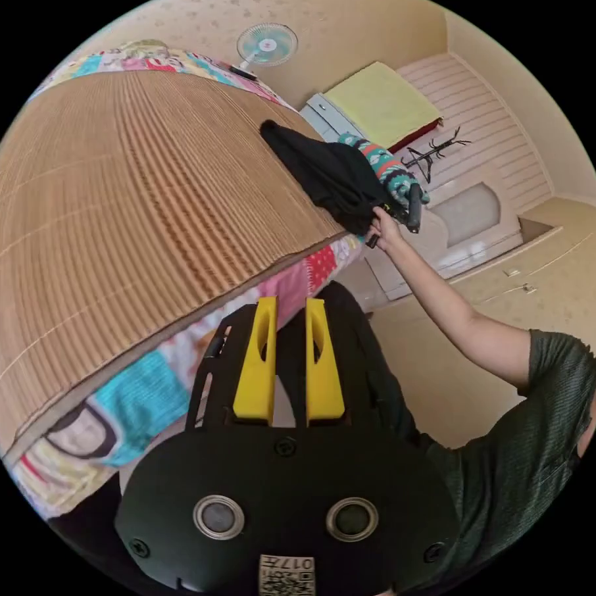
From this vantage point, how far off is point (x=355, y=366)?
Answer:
I'd estimate 0.077 m.
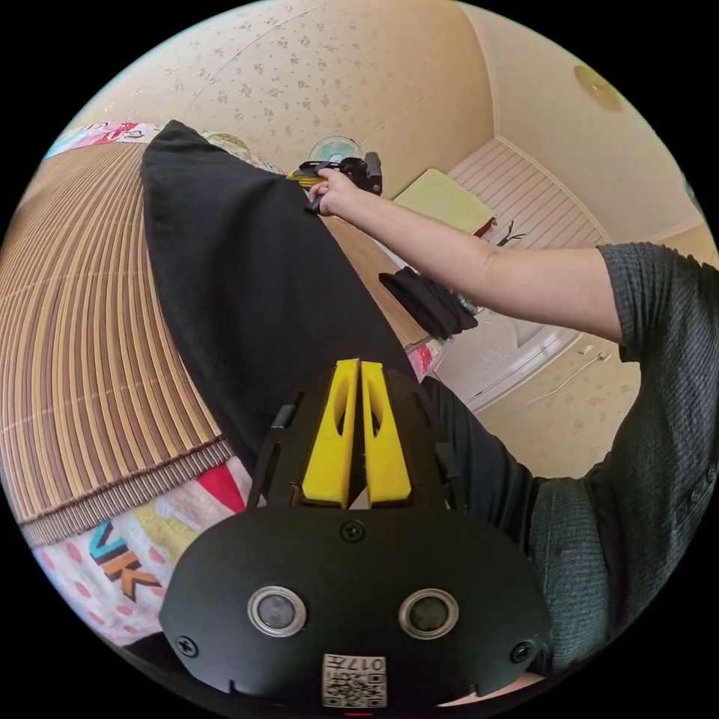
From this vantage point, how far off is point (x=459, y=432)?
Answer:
I'd estimate 0.407 m.
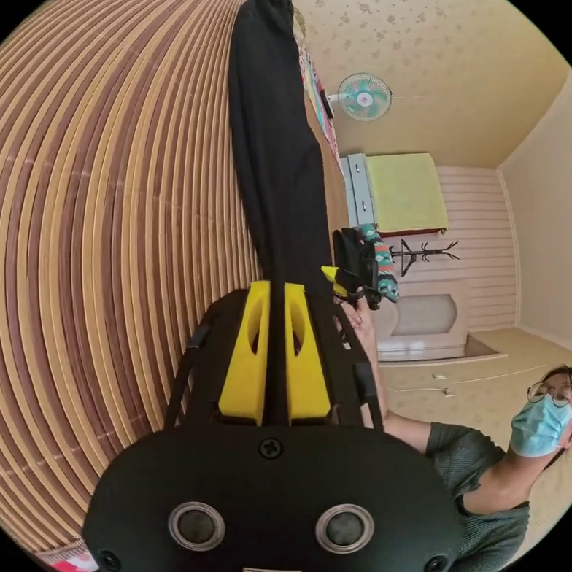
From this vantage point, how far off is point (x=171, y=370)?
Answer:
I'd estimate 0.089 m.
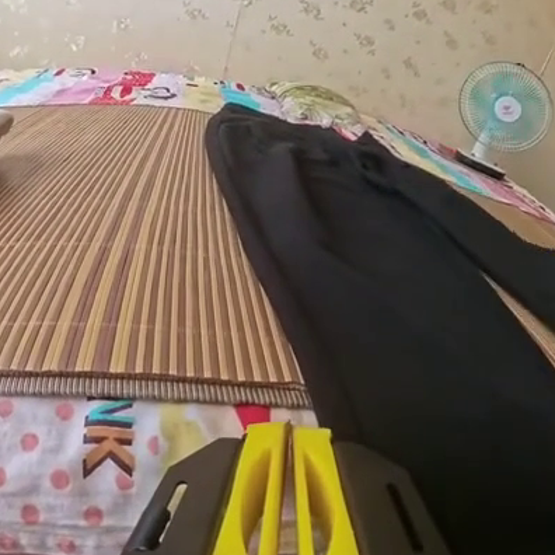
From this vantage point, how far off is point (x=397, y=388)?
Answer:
I'd estimate 0.231 m.
